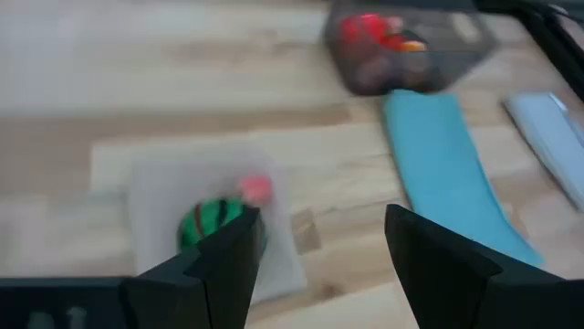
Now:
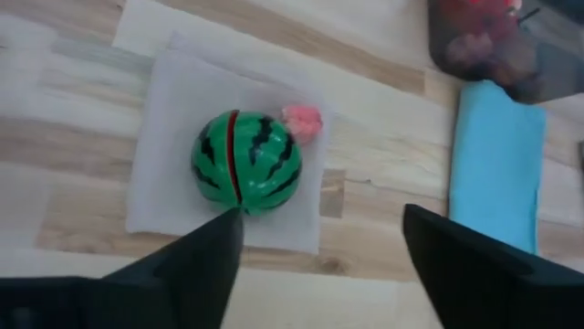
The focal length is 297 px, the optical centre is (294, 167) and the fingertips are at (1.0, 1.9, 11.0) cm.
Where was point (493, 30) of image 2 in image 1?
[385, 51]
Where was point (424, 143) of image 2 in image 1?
[368, 158]
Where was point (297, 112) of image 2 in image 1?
[248, 182]
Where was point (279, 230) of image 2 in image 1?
[269, 281]
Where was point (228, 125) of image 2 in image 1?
[195, 221]
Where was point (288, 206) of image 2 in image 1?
[268, 258]
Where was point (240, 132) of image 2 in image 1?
[205, 220]
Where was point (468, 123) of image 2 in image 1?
[397, 128]
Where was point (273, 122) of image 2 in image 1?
[227, 201]
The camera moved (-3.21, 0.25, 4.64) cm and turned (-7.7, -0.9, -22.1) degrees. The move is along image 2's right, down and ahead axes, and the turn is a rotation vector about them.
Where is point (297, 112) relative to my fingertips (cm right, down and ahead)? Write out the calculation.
Same point in image 1: (248, 182)
Lens distortion: small
With the camera's turn undone = (248, 182) rotated by (7.7, 0.9, 22.1) degrees = (258, 125)
Disparity in x = 258 − 297 = -39 px
Pixels from centre = 258 − 294 = -36 px
Depth = (focal length × move right − pixels from centre × move ahead) ÷ disparity = (297 × (-3.21) − (-36) × 4.64) ÷ (-39) = (-953.37 − (-167.04)) ÷ (-39) = -786.33 ÷ (-39) = 20.2 cm
Right of the camera = (x − centre x) × depth ÷ focal length = (297 − 294) × 20.2 ÷ 297 = 0.2 cm
Down from the camera = (y − centre y) × depth ÷ focal length = (112 − 167) × 20.2 ÷ 297 = -3.7 cm
From the fingertips = (right, down, depth) − fingertips = (0.2, -3.7, 20.2) − (1.0, 1.9, 11.0) = (-0.8, -5.6, 9.2) cm
Between the fingers? no
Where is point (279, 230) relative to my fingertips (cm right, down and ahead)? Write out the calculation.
Same point in image 1: (269, 281)
Lens distortion: small
With the camera's turn undone = (269, 281) rotated by (7.7, 0.9, 22.1) degrees = (242, 222)
Disparity in x = 242 − 279 = -37 px
Pixels from centre = 242 − 294 = -52 px
Depth = (focal length × move right − pixels from centre × move ahead) ÷ disparity = (297 × (-3.21) − (-52) × 4.64) ÷ (-37) = (-953.37 − (-241.28)) ÷ (-37) = -712.09 ÷ (-37) = 19.2 cm
Right of the camera = (x − centre x) × depth ÷ focal length = (279 − 294) × 19.2 ÷ 297 = -1.0 cm
Down from the camera = (y − centre y) × depth ÷ focal length = (230 − 167) × 19.2 ÷ 297 = 4.1 cm
From the fingertips = (right, down, depth) − fingertips = (-1.0, 4.1, 19.2) − (1.0, 1.9, 11.0) = (-2.0, 2.2, 8.2) cm
Between the fingers? no
